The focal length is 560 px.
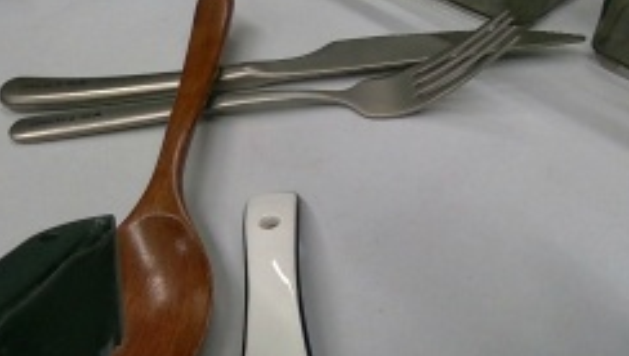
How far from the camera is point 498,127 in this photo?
0.190 metres

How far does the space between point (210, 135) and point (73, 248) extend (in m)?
0.134

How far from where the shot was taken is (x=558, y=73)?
0.205 meters

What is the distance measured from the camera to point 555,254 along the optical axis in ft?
0.507

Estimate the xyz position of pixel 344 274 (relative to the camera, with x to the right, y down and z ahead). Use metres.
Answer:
(0.009, 0.027, 0.158)

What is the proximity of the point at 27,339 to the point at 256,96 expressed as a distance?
0.156 metres

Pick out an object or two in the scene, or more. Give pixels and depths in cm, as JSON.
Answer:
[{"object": "brown wooden spoon", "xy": [168, 272], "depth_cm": 14.9}]

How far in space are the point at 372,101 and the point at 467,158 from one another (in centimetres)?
4.1

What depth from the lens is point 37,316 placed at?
0.212 ft

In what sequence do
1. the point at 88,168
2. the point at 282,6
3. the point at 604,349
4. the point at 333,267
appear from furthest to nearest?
1. the point at 282,6
2. the point at 88,168
3. the point at 333,267
4. the point at 604,349

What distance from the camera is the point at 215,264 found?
166 mm

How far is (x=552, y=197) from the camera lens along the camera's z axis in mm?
167

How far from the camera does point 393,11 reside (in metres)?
0.246

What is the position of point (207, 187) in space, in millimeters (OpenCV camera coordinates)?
(-36, 3, 188)

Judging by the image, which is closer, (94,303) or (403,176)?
(94,303)

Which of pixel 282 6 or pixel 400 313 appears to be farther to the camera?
pixel 282 6

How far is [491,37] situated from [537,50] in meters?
0.024

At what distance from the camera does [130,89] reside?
0.223m
